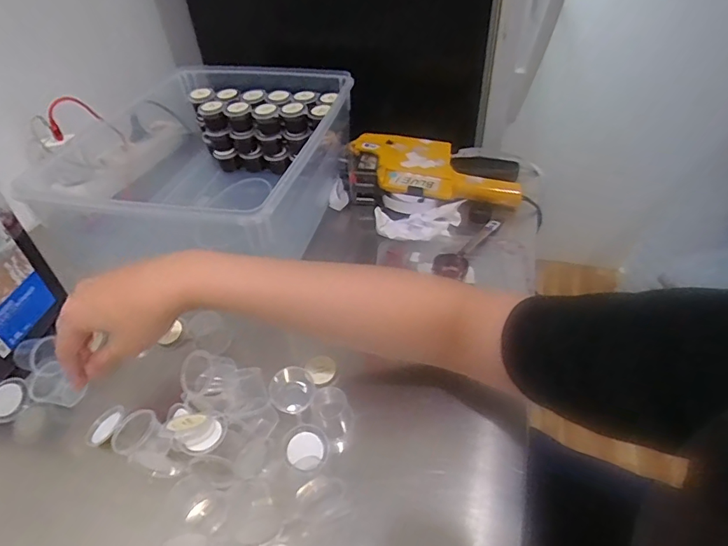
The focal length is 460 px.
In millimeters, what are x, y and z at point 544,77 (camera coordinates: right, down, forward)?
(390, -421, 999)

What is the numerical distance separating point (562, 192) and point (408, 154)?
92.4cm

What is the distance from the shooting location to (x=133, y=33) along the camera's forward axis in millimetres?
781

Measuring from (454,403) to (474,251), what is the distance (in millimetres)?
191

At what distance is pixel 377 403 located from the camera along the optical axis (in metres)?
0.421

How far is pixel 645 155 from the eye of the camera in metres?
1.251

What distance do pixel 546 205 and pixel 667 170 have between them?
1.065ft

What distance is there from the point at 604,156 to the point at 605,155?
0.049ft

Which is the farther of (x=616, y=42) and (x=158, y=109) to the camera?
(x=616, y=42)

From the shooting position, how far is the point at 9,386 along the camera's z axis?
0.425 meters

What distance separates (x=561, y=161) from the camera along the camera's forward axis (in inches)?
50.70

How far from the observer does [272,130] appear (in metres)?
0.643

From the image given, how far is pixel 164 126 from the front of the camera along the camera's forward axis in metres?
0.733

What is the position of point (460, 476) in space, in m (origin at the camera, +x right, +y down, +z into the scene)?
(0.077, 0.163, 0.371)

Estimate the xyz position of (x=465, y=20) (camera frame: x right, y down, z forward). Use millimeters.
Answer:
(137, -340, 624)

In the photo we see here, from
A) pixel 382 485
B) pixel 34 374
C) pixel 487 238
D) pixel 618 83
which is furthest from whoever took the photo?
pixel 618 83

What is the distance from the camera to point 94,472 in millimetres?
391

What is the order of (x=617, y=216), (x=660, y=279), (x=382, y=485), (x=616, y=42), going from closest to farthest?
(x=382, y=485) → (x=616, y=42) → (x=660, y=279) → (x=617, y=216)

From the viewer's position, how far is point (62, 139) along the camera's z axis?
0.597 m

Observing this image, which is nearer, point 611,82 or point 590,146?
point 611,82

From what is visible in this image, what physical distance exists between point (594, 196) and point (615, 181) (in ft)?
0.266

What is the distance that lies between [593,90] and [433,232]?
70.7 cm

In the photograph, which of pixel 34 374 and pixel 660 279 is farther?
pixel 660 279
